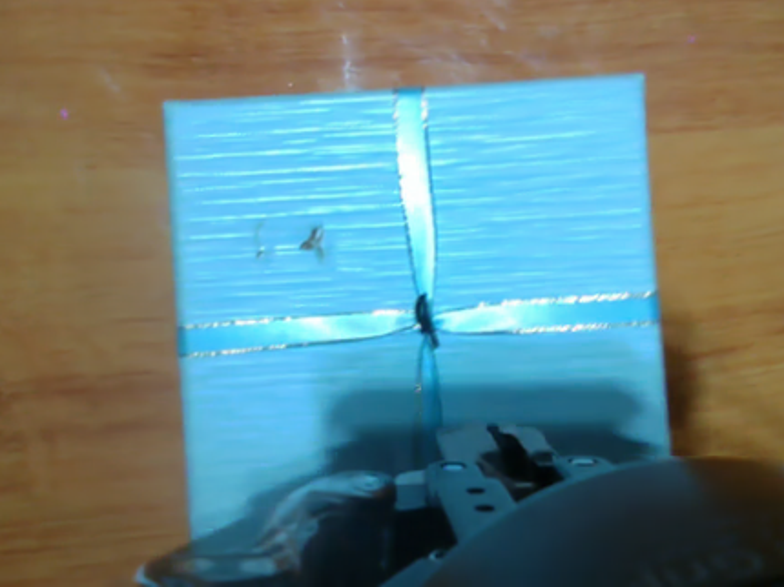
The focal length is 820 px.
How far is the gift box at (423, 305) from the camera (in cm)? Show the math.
Actual span ≈ 14.7 cm
Edge pixels: (179, 320), (656, 291)
Span in the image = √((656 − 179)² + (320 − 291)²) = 478 px
Depth = focal length × actual span / span in the image = 820 × 14.7 / 478 = 25.2 cm
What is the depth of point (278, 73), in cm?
33.5
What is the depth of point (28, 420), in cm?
33.6
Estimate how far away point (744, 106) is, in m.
0.330
